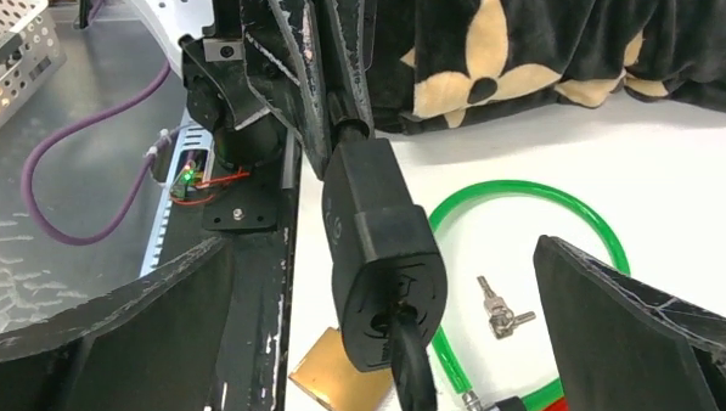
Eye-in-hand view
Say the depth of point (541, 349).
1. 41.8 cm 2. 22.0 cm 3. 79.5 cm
1. 41.8 cm
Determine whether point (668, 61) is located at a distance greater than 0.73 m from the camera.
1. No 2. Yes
1. No
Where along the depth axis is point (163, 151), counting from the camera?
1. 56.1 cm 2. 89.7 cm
1. 56.1 cm
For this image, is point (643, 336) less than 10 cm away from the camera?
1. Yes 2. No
1. Yes
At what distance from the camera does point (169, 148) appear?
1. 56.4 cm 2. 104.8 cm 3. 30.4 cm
1. 56.4 cm
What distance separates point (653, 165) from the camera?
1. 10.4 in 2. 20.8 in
2. 20.8 in
